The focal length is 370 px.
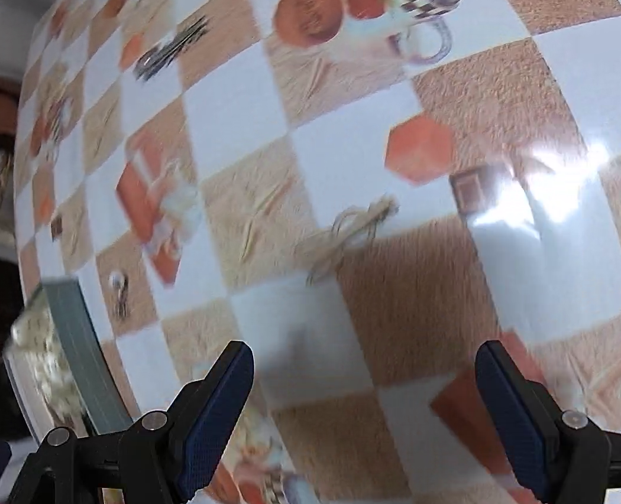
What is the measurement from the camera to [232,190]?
192 millimetres

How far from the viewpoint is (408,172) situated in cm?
15.2

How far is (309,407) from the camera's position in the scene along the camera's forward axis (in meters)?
0.177

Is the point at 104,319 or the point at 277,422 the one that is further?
the point at 104,319

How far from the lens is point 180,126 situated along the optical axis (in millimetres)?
210

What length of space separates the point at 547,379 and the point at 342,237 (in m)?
0.114

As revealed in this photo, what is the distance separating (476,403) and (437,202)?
0.092 m

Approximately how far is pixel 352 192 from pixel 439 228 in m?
0.043

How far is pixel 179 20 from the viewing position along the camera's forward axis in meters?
0.216

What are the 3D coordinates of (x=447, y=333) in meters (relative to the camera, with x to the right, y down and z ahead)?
(0.058, 0.035, 0.146)

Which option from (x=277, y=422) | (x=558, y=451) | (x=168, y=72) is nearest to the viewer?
(x=558, y=451)

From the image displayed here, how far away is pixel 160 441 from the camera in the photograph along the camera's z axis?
2.78 inches

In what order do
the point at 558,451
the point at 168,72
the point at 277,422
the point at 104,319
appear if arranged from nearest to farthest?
the point at 558,451
the point at 277,422
the point at 168,72
the point at 104,319

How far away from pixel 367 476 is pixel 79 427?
0.299 meters

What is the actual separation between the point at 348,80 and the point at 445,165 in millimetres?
64

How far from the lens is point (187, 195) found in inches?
8.15

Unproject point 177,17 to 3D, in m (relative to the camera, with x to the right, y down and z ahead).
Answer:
(-0.106, -0.172, 0.218)

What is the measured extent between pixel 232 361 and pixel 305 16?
0.177 metres

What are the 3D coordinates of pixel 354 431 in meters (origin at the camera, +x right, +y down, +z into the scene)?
(0.020, 0.090, 0.166)

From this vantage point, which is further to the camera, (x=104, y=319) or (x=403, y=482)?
(x=104, y=319)

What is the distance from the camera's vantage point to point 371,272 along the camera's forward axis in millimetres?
160

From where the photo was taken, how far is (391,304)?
15.7 centimetres
